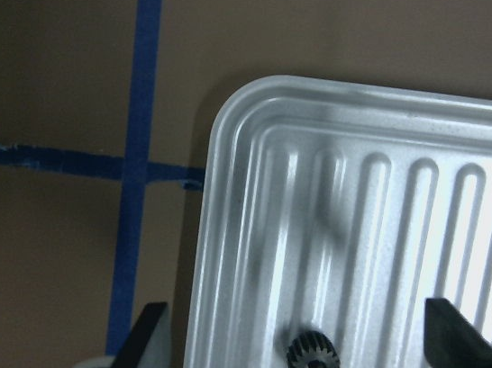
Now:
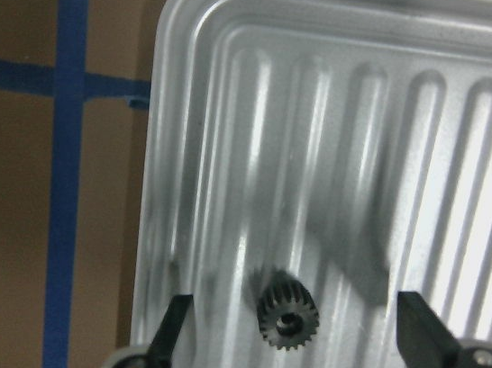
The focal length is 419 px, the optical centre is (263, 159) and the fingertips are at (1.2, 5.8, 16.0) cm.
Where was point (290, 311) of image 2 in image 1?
[315, 358]
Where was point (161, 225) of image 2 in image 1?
[208, 285]
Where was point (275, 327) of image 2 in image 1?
out of view
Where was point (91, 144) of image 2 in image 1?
[151, 218]
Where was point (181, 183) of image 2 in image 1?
[224, 249]
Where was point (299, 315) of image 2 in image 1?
[323, 361]
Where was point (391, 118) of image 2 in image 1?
[395, 195]
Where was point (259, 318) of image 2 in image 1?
[289, 365]
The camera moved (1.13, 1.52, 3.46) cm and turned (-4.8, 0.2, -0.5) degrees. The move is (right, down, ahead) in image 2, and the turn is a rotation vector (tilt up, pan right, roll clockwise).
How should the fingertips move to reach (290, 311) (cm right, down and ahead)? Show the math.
In image 1: (315, 358)
Lens distortion: small
Corrected for the turn = (315, 358) rotated by (4.8, -0.2, 0.5) degrees = (310, 317)
Disparity in x = 310 - 290 = 20 px
Pixels from centre = 310 - 263 = 47 px
Depth = (focal length · move right - pixels from centre · move ahead) / disparity = (419 · 1.13 - 47 · 3.46) / 20 = (473.47 - 162.62) / 20 = 310.85 / 20 = 15.5 cm
Right of the camera = (x - centre x) · depth / focal length = (290 - 263) · 15.5 / 419 = 1.0 cm
Down from the camera = (y - centre y) · depth / focal length = (311 - 159) · 15.5 / 419 = 5.6 cm
Offset = (right, down, depth) - fingertips = (1.0, 5.6, 15.5) - (1.2, 5.8, 16.0) = (-0.2, -0.2, -0.5) cm
Between the fingers? yes
